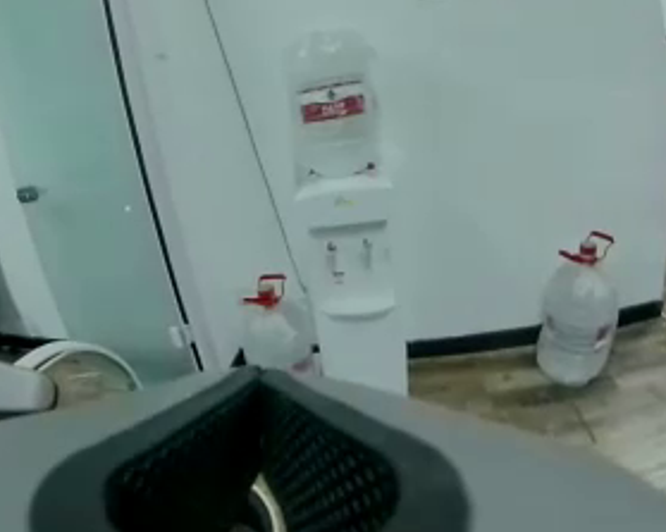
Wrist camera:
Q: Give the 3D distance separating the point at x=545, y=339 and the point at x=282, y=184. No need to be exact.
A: 113 cm
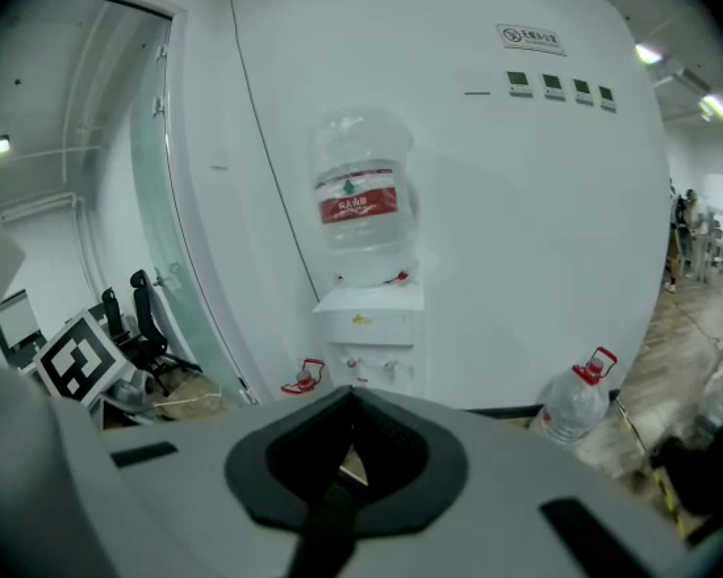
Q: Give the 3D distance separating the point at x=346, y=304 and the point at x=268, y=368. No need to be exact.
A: 65 cm
